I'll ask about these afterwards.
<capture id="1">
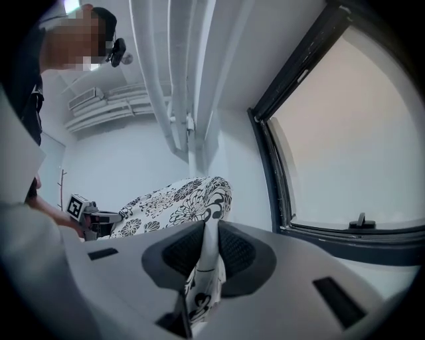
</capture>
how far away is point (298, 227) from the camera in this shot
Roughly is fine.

16 inches

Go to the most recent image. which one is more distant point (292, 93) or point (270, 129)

point (270, 129)

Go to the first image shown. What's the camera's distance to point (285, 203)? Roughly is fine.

20 inches

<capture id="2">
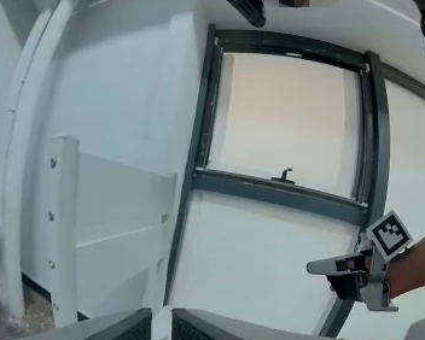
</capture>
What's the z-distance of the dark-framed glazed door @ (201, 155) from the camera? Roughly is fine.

35 inches

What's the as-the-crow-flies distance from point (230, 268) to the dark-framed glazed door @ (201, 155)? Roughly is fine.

22 inches

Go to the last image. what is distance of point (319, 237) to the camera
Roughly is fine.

32 inches

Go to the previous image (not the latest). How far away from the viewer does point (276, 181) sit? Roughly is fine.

22 inches

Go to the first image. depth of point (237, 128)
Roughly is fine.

25 inches

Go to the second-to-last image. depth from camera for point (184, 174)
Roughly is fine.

59 inches

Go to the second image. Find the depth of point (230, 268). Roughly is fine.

32 inches

